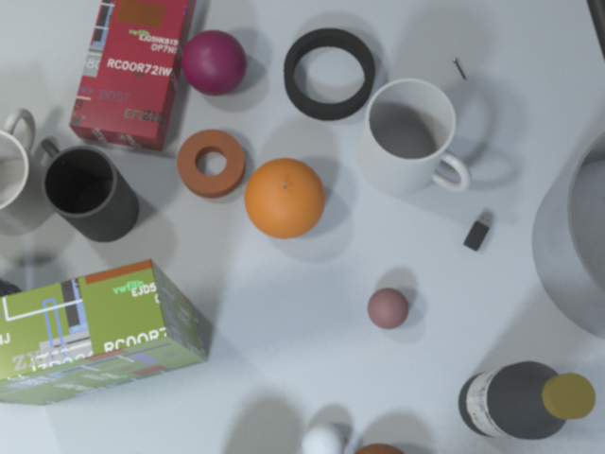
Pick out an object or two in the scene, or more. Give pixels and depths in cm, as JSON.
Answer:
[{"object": "bottle", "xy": [524, 401], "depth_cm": 55.2}, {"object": "ball", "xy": [322, 440], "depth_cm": 67.7}]

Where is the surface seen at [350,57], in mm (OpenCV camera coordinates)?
(51, -182, 814)

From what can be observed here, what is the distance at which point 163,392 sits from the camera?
726mm

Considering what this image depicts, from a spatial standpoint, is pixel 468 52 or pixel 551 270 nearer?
pixel 551 270

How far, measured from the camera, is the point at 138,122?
75.6cm

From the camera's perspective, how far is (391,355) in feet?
2.409

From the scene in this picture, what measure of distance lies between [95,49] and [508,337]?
0.504m

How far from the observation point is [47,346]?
517 mm

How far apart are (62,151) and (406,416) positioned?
1.319ft

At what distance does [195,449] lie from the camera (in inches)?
28.05

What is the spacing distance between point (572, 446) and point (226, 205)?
406 mm

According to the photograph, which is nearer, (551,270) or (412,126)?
(551,270)

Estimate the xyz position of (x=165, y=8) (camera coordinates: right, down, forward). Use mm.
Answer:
(-142, -227, 788)

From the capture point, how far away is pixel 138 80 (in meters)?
0.767

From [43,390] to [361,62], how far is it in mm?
451

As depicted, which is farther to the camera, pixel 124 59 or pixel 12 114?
pixel 124 59

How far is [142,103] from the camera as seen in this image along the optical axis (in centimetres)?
76.1

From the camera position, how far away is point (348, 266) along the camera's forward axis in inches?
29.78
